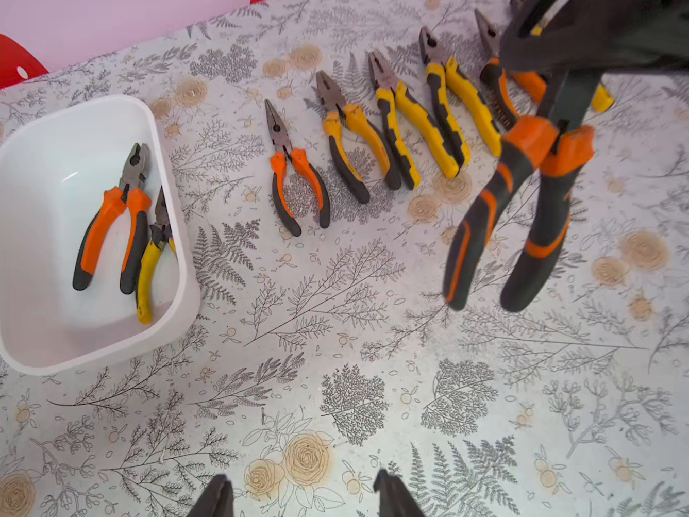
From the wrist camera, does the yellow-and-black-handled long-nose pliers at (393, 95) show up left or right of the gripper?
right
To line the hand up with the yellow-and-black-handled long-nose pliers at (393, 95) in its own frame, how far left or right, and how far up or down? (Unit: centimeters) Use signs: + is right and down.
8, -10
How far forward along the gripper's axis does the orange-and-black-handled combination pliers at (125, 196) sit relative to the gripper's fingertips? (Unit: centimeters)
30
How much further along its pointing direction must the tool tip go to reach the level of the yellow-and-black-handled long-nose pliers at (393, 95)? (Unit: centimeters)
35
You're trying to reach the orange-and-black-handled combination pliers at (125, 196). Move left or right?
left
